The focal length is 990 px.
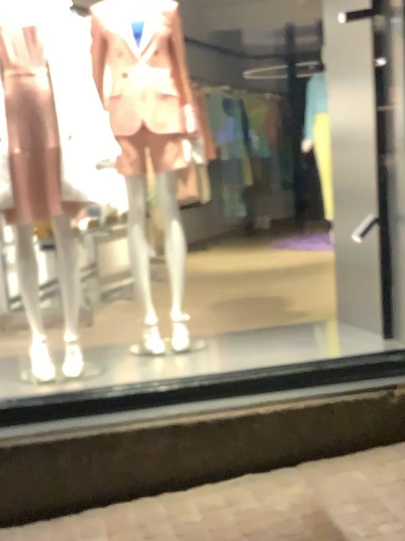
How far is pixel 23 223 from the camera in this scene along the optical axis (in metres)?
4.06

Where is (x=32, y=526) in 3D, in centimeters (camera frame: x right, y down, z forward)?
(-64, 96, 366)

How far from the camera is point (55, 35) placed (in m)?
4.13

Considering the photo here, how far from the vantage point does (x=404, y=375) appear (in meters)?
4.09

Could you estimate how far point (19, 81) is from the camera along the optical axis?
158 inches

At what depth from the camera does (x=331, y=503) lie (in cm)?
347

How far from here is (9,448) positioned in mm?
3711

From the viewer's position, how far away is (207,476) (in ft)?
12.7

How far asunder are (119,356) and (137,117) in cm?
107

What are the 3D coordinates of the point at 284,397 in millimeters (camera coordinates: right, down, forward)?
(332, 513, 3940)

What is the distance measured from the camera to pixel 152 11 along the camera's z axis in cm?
455

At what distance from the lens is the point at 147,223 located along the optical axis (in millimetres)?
4519

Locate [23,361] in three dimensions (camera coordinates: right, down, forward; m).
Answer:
(-0.75, 0.38, 4.11)
